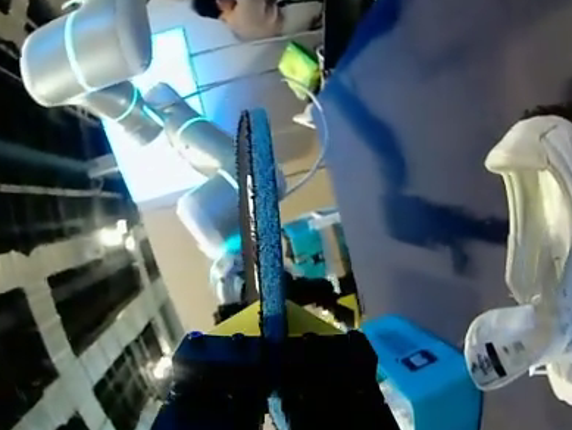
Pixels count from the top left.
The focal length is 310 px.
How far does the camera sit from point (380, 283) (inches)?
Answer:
32.6 inches
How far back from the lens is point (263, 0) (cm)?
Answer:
146.3 centimeters
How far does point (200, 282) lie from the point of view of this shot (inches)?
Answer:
95.7 inches
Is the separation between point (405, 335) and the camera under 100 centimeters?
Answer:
Yes
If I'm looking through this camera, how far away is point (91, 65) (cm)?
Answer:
29.4 centimeters
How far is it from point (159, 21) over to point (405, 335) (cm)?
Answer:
254.7 centimeters
